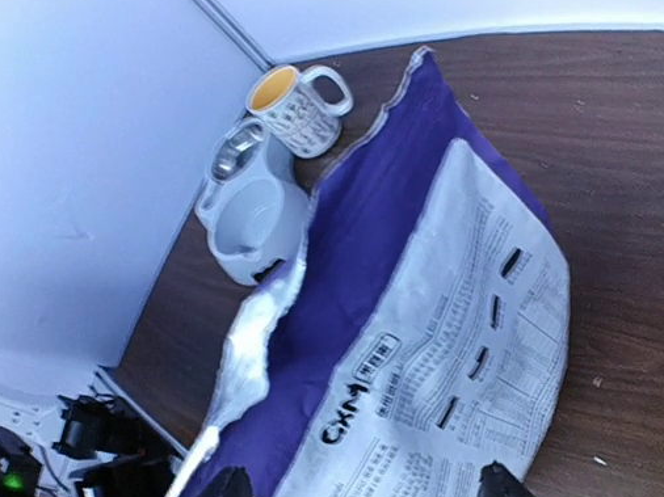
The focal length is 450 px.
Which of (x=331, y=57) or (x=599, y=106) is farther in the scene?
(x=331, y=57)

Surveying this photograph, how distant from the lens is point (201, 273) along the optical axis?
0.692 m

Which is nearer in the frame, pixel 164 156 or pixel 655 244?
pixel 655 244

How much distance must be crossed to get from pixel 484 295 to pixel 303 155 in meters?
0.486

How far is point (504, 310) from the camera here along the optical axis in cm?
22.9

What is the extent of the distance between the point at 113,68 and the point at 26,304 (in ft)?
1.446

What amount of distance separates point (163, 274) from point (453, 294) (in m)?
0.664

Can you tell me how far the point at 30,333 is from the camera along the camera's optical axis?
642 millimetres

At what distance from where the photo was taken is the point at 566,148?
1.426ft

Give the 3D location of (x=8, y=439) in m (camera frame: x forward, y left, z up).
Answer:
(0.254, 0.247, -0.143)

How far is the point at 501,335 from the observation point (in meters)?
0.230

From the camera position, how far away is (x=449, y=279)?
0.645ft

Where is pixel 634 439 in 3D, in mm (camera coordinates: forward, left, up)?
(279, -243, -157)

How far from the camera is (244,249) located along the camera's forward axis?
638mm

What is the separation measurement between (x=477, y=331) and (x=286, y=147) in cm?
52.6

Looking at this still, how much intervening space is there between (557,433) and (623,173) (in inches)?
10.49

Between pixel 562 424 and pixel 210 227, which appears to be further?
pixel 210 227

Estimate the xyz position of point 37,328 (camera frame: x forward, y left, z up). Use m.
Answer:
(0.652, 0.514, -0.137)

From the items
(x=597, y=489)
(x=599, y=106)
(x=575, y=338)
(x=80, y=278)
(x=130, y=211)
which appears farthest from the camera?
(x=130, y=211)

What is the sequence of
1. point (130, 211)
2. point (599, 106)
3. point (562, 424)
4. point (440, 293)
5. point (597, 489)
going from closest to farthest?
point (440, 293), point (597, 489), point (562, 424), point (599, 106), point (130, 211)

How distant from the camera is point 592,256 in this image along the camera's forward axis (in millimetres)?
371

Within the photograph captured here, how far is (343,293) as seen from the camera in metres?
0.166

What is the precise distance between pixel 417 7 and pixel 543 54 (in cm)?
22.8
